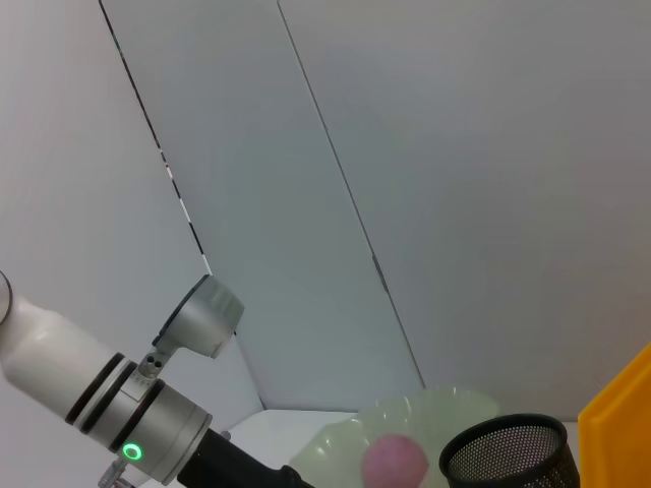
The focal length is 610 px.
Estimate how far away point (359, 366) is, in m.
0.83
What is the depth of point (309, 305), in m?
0.86
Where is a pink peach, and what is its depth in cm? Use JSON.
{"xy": [395, 460], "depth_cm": 55.8}
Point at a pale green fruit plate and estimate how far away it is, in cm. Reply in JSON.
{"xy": [448, 411], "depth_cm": 64.0}
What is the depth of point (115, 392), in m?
0.42
